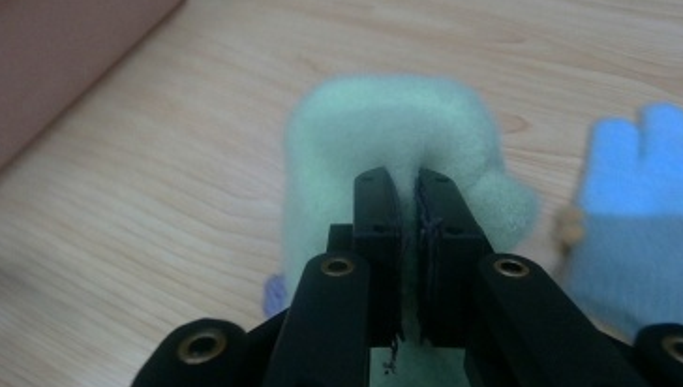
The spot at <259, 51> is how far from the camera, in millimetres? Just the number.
257
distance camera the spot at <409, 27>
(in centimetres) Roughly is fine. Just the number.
25
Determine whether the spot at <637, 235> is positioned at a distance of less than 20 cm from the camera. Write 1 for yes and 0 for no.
1
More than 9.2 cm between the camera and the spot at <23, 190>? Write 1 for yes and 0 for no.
1
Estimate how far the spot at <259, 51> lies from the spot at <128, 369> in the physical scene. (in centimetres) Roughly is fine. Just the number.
19
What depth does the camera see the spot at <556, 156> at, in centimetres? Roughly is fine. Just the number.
19
